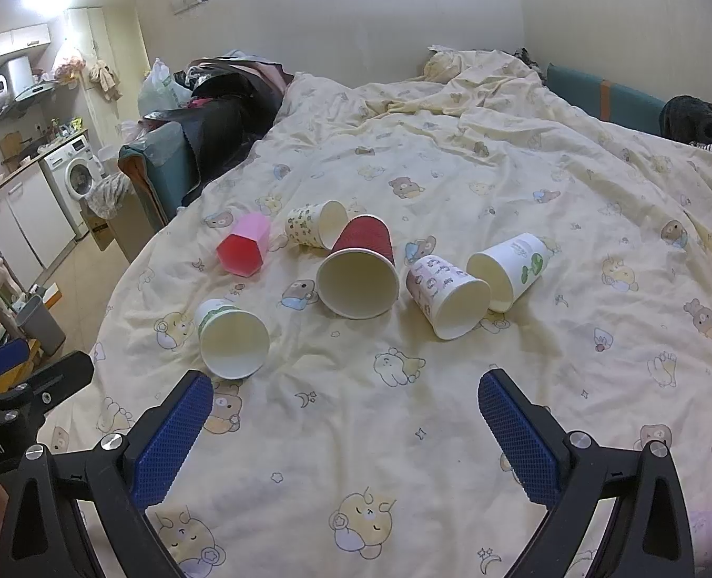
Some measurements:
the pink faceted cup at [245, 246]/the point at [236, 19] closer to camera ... The pink faceted cup at [245, 246].
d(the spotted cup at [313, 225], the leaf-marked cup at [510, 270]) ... 25.1 cm.
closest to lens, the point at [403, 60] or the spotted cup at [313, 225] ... The spotted cup at [313, 225].
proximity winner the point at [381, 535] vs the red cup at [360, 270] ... The point at [381, 535].
